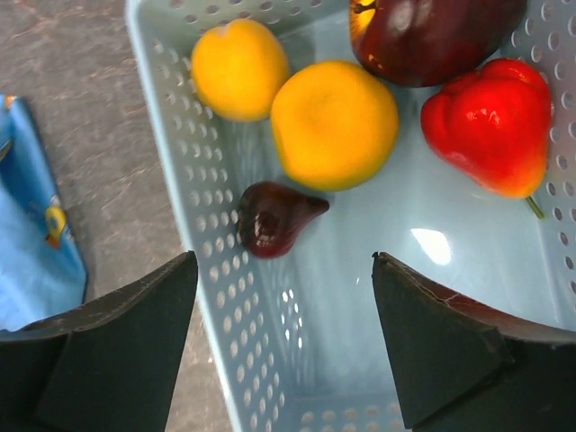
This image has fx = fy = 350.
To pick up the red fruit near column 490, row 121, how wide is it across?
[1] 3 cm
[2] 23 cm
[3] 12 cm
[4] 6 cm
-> 4
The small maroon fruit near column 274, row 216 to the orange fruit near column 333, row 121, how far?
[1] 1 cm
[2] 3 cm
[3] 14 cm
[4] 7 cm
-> 4
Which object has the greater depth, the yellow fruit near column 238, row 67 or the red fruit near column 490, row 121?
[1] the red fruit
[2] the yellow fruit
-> 2
